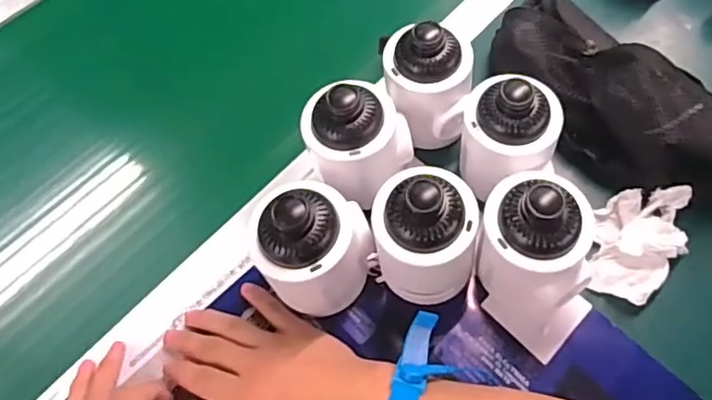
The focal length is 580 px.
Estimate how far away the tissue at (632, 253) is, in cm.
47.2
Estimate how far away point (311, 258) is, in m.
0.401
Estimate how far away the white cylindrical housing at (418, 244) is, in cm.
43.7
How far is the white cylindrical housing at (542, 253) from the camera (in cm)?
43.0
